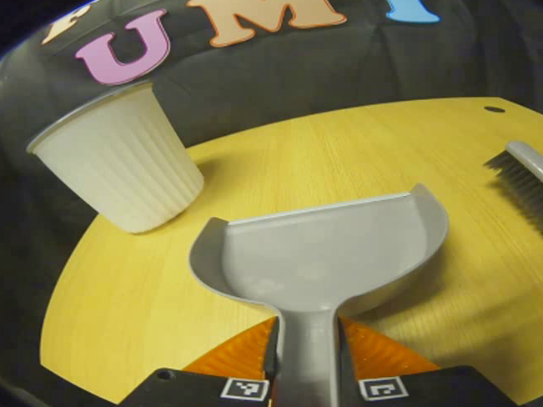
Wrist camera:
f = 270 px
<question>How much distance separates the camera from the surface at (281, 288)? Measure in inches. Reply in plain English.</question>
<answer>I'd estimate 6.9 inches.</answer>
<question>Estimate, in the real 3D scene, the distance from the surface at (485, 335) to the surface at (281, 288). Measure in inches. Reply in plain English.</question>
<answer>5.8 inches or so.</answer>
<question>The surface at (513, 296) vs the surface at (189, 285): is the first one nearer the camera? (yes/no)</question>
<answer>Yes</answer>
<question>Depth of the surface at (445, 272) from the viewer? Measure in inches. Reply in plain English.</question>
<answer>It's roughly 6.2 inches from the lens.</answer>
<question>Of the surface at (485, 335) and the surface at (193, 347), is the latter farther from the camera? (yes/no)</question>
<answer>Yes</answer>
